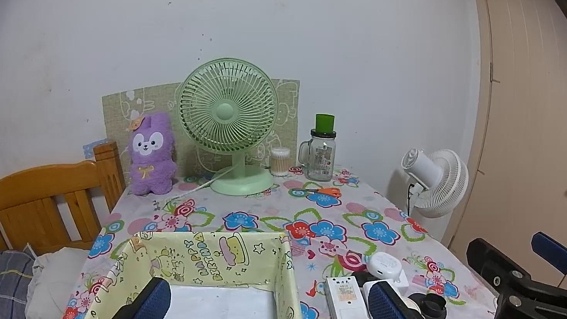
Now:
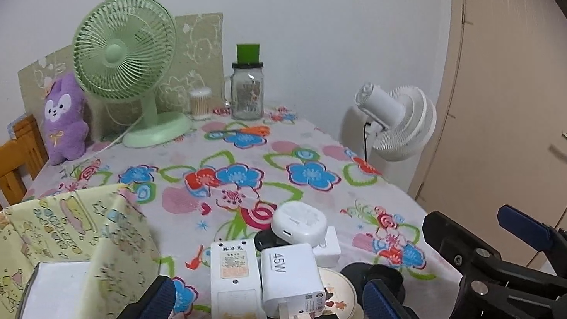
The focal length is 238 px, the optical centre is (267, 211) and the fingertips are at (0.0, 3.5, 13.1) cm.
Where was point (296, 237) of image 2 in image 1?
[385, 275]
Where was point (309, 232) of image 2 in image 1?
[393, 272]
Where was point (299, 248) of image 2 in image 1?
[388, 281]
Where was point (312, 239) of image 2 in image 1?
[394, 276]
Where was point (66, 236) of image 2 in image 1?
[211, 266]
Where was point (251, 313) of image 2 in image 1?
out of view
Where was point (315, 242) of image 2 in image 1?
[395, 279]
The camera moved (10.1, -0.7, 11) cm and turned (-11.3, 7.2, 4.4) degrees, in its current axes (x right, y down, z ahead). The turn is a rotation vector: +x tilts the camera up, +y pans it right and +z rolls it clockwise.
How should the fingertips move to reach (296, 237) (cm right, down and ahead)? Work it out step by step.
Match in image 1: (385, 275)
Lens distortion: too large to triangulate
Depth by eye ≈ 20.9 cm
Right of the camera = (x - centre x) · depth / focal length = (296 - 267) · 20.9 / 238 = 2.5 cm
Down from the camera = (y - centre y) · depth / focal length = (237 - 211) · 20.9 / 238 = 2.3 cm
From the fingertips = (right, down, depth) - fingertips = (2.5, 2.3, 20.9) - (0.0, 3.5, 13.1) = (2.5, -1.2, 7.8) cm
Would the fingertips close on that exact spot? no
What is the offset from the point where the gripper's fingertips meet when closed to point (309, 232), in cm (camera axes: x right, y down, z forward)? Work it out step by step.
Match in image 1: (393, 272)
Lens distortion: too large to triangulate
Depth by eye ≈ 20.7 cm
Right of the camera = (x - centre x) · depth / focal length = (309 - 267) · 20.7 / 238 = 3.7 cm
Down from the camera = (y - centre y) · depth / focal length = (232 - 211) · 20.7 / 238 = 1.8 cm
From the fingertips = (right, down, depth) - fingertips = (3.7, 1.8, 20.7) - (0.0, 3.5, 13.1) = (3.7, -1.7, 7.6) cm
Would the fingertips close on that exact spot? no
